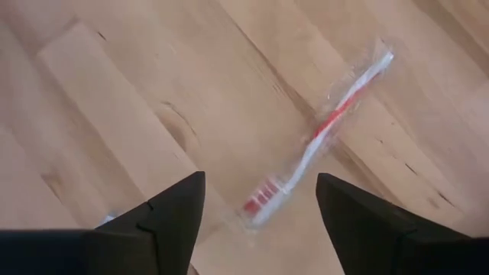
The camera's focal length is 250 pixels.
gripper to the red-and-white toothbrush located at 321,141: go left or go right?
right
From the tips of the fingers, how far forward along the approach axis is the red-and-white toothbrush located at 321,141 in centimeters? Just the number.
8
